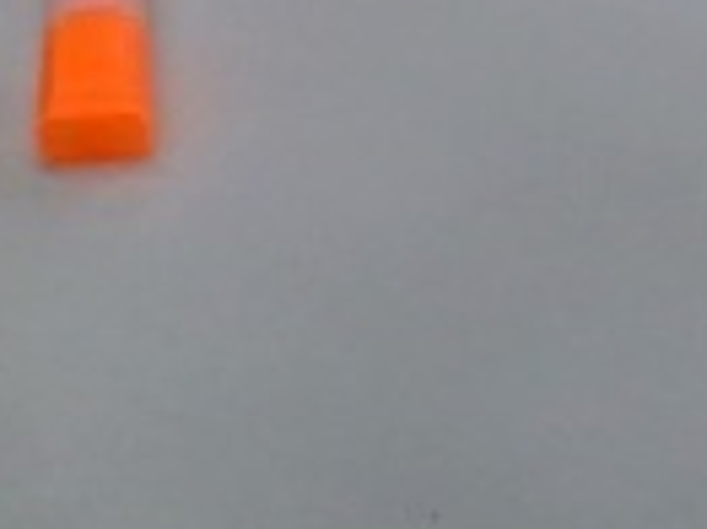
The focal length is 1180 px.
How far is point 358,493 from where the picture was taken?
0.178 m

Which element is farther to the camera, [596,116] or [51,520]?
[596,116]

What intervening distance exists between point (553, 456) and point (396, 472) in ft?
0.081

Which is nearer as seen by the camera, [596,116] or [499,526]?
[499,526]

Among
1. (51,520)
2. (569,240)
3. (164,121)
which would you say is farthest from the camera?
(164,121)

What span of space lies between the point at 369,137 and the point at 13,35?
0.317 feet

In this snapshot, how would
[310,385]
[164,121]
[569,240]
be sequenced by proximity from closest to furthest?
[310,385] < [569,240] < [164,121]

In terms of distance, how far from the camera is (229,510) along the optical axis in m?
0.175

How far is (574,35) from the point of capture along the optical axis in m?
0.287

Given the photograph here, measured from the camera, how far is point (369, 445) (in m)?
0.185

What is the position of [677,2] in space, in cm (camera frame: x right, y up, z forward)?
(8.2, 6.7, 30.1)

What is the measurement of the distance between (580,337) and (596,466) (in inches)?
1.14

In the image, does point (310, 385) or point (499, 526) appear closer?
point (499, 526)

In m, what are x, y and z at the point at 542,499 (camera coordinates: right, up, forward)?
(0.028, -0.035, 0.178)

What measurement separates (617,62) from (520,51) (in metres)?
0.023

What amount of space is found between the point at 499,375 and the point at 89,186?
9.2cm

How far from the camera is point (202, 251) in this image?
22.1 cm

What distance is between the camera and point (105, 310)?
0.207 m

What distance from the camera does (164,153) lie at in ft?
0.800

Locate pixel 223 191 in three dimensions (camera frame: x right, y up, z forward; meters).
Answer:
(-0.026, 0.015, 0.235)

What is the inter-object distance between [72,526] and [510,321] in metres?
0.083

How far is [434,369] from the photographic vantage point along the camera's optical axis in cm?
19.8

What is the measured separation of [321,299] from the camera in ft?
0.692
